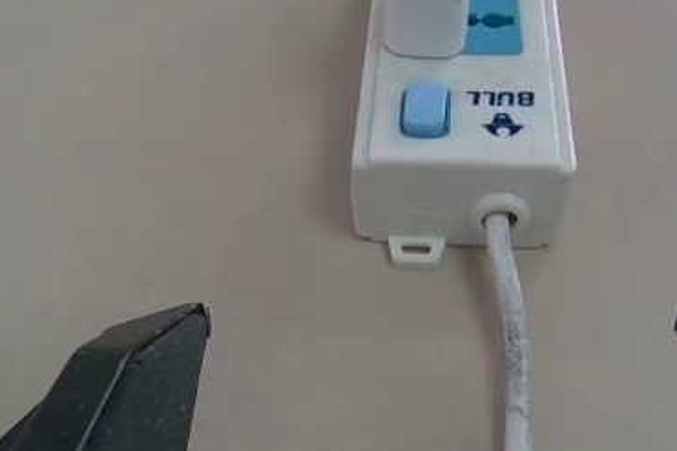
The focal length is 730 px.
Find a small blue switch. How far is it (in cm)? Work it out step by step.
Position in the image: (422, 114)
Edge pixels: (400, 109), (449, 109)
Size in pixels = 449 - 400 = 49 px
Physical size ≈ 1.3 cm
Depth = focal length · physical size / size in pixels = 730 · 1.3 / 49 = 19.4 cm
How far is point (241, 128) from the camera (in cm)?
23.5
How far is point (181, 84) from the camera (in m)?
0.247
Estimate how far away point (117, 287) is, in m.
0.198
